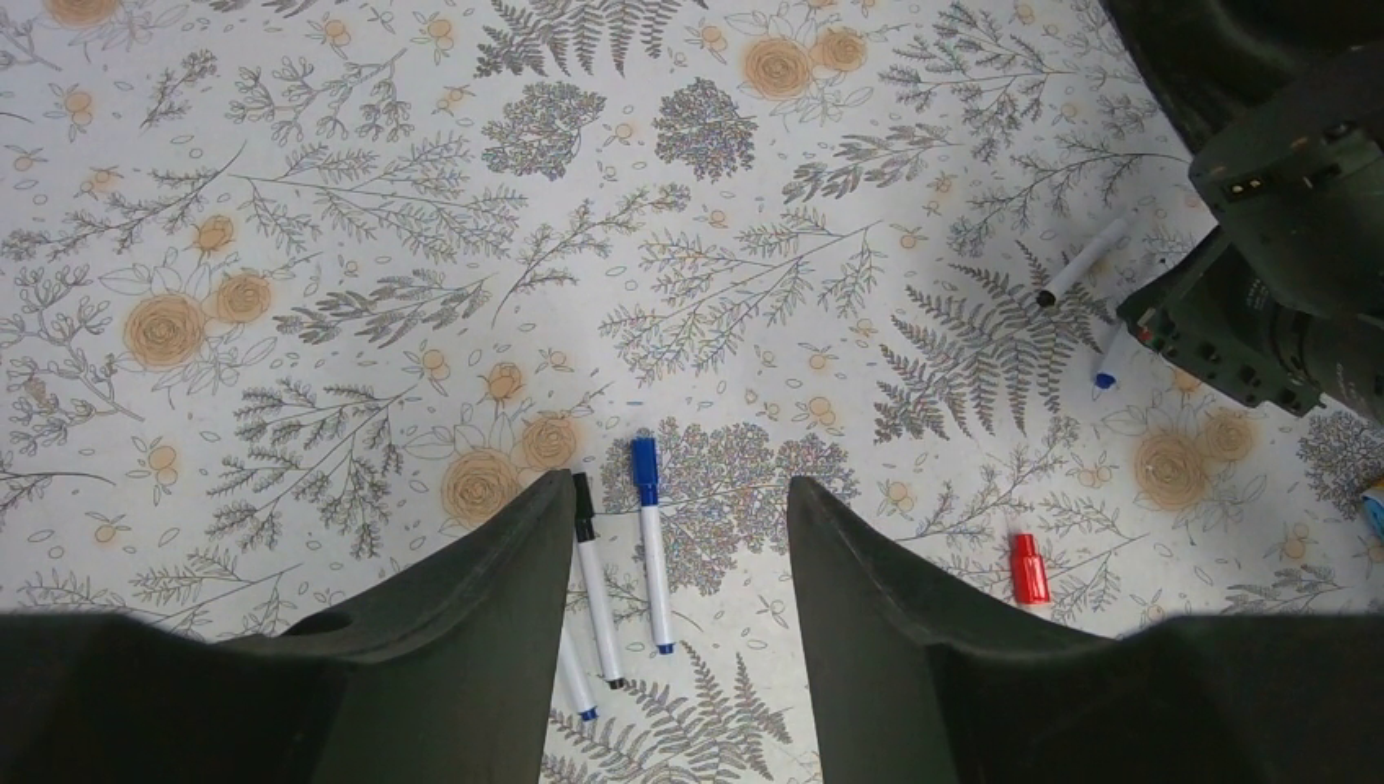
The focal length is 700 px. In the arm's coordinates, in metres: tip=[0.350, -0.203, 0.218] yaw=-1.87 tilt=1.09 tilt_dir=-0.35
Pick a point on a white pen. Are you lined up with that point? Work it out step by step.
White pen: at (642, 448)
Spot straight below the gripper: (656, 523)
Offset right in the image ≈ -0.008 m
Offset up in the image ≈ 0.036 m
Image right, in the arm's axes = (cos(yaw), sin(yaw)) = (cos(-1.87), sin(-1.87)) = (-0.295, -0.956)
Image up, in the arm's axes = (-sin(yaw), cos(yaw)) = (0.956, -0.295)
Move = offset right × image right + offset up × image up = -0.008 × (-0.295, -0.956) + 0.036 × (0.956, -0.295) = (0.037, -0.003) m
New position = tip + move = (0.350, -0.203) + (0.037, -0.003) = (0.387, -0.206) m
Length of the move = √(0.037² + (-0.003)²) = 0.037 m
Lined up (within 0.02 m)? 0.037 ≥ 0.02, so no
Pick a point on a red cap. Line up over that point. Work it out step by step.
Red cap: at (1025, 562)
Spot straight below the gripper: (656, 523)
Offset right in the image ≈ 0.186 m
Offset up in the image ≈ -0.020 m
Image right, in the arm's axes = (cos(yaw), sin(yaw)) = (cos(-1.87), sin(-1.87)) = (-0.295, -0.956)
Image up, in the arm's axes = (-sin(yaw), cos(yaw)) = (0.956, -0.295)
Move = offset right × image right + offset up × image up = 0.186 × (-0.295, -0.956) + (-0.020) × (0.956, -0.295) = (-0.074, -0.172) m
New position = tip + move = (0.350, -0.203) + (-0.074, -0.172) = (0.276, -0.375) m
Length of the move = √((-0.074)² + (-0.172)²) = 0.187 m
Lined up before moving (within 0.02 m)? 0.187 ≥ 0.02, so no
